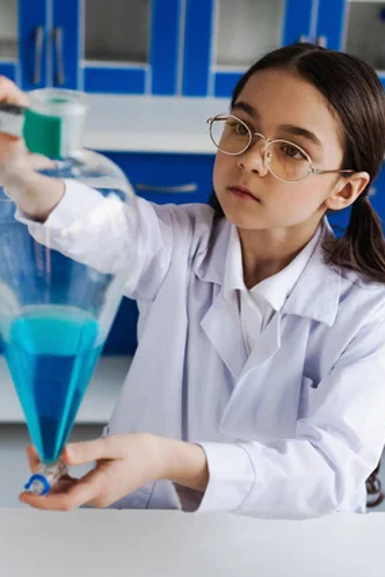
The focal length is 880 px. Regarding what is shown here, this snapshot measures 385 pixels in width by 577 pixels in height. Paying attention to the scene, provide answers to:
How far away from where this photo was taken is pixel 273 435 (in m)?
1.34

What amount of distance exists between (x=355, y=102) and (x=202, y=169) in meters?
1.35

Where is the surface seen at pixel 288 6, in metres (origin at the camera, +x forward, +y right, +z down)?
(2.88, 0.31, -0.92)

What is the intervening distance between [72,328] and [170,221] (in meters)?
0.67

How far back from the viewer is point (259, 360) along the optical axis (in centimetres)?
132

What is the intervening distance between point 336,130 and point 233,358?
384 mm

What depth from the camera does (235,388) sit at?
134 cm

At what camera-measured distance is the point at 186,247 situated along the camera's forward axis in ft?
4.65

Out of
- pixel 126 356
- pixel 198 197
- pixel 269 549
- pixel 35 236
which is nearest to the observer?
pixel 35 236

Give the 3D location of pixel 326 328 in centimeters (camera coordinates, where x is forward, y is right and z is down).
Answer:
(133, 20, 6)

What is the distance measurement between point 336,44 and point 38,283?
2.40 meters

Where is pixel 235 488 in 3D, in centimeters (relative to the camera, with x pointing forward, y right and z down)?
(106, 5, 24)

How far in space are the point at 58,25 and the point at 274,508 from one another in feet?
6.99

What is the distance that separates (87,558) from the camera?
3.61 feet

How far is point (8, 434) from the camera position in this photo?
2.87 meters

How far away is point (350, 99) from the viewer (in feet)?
4.10

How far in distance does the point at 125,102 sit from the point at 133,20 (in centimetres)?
37

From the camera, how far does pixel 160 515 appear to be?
3.95ft

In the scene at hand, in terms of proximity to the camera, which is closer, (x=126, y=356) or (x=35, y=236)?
(x=35, y=236)

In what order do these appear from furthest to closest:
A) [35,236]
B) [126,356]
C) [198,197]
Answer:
[126,356], [198,197], [35,236]

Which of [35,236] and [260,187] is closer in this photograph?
[35,236]

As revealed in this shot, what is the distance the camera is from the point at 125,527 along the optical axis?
1.17 metres

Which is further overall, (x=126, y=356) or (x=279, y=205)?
(x=126, y=356)
